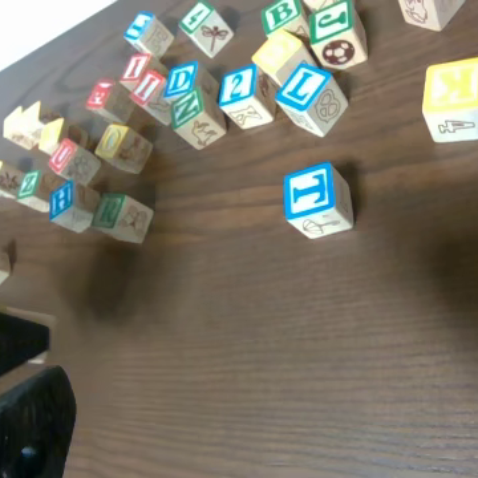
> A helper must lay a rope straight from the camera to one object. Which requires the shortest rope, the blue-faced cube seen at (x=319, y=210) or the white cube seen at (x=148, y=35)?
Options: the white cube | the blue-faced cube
the blue-faced cube
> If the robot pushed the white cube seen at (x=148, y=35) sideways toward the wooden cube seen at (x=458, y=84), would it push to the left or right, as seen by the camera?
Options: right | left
right
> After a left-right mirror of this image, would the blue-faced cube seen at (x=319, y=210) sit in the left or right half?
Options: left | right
left
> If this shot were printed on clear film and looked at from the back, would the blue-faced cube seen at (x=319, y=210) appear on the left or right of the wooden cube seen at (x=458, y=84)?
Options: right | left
right
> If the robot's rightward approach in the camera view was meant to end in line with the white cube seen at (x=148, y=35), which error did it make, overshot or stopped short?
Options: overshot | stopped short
overshot
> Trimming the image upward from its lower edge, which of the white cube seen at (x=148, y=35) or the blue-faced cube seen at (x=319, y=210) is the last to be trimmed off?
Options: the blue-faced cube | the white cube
the white cube
